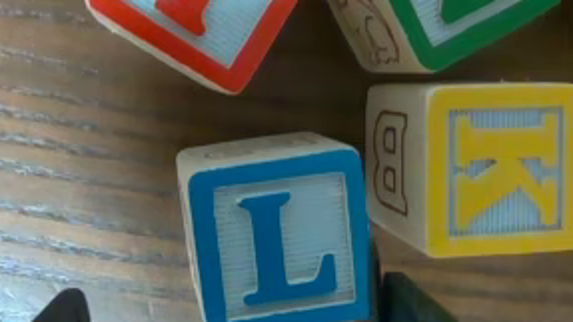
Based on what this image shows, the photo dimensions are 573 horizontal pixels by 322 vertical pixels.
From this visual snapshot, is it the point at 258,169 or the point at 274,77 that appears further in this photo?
the point at 274,77

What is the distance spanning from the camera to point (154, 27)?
0.335ft

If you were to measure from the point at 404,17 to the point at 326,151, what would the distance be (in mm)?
26

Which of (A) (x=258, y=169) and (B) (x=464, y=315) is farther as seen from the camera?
(B) (x=464, y=315)

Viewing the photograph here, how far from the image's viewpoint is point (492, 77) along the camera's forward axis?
0.15m

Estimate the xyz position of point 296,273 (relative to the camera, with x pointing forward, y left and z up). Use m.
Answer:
(0.114, -0.001, -0.019)

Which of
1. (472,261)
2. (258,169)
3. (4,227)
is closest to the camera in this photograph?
(258,169)

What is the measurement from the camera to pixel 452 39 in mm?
114

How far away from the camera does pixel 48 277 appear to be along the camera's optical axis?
0.13 meters

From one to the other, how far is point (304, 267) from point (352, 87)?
47 mm

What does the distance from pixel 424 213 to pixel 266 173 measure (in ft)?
0.10

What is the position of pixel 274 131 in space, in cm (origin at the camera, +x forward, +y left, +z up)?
(14.1, 0.3, 0.7)

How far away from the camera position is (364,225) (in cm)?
11.5

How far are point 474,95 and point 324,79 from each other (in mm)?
35

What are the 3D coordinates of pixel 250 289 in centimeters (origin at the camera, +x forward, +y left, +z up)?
(11.2, 0.6, -2.1)

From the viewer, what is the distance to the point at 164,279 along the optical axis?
0.457 ft

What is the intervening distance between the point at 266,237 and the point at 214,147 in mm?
29

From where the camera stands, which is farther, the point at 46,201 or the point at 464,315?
the point at 464,315

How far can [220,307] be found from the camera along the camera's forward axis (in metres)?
0.11

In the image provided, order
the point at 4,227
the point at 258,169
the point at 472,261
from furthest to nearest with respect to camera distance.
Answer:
the point at 472,261, the point at 4,227, the point at 258,169

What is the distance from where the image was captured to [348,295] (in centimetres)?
11.6

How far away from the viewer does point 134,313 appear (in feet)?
0.46

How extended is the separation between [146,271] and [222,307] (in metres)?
0.03
